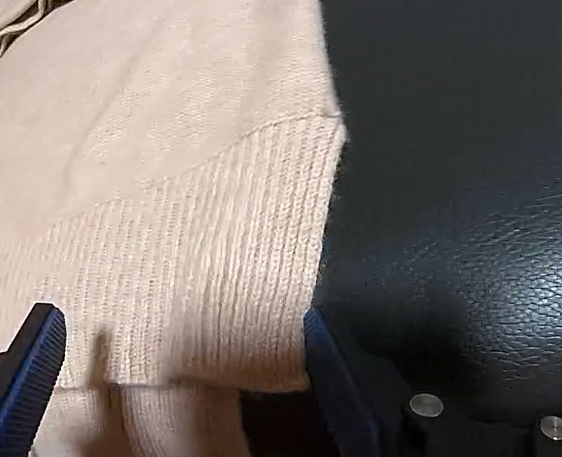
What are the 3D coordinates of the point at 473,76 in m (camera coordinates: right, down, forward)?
(0.068, -0.049, 0.145)

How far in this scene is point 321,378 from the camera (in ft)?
0.326

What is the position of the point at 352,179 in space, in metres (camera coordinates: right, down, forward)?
(0.023, -0.015, 0.147)

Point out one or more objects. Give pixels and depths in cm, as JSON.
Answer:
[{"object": "black leather-covered table", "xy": [561, 34], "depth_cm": 13.5}, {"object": "beige knit sweater", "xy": [121, 147], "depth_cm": 18.6}]

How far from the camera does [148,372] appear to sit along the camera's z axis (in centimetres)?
12.6

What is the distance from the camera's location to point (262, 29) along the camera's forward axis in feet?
0.616

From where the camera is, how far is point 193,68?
7.69 inches

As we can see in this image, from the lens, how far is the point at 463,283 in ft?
0.391

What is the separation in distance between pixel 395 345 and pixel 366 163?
0.058 metres

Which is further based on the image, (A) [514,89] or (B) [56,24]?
(B) [56,24]

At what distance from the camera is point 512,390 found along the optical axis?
0.102 m

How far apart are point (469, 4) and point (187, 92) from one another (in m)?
0.123

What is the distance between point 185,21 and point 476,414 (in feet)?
0.712

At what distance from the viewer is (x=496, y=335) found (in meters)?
0.110

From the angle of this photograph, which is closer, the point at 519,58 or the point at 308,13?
the point at 519,58

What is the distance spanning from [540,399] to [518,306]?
2.5 centimetres

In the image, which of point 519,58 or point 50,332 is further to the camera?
point 519,58

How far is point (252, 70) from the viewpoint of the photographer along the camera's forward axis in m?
0.175
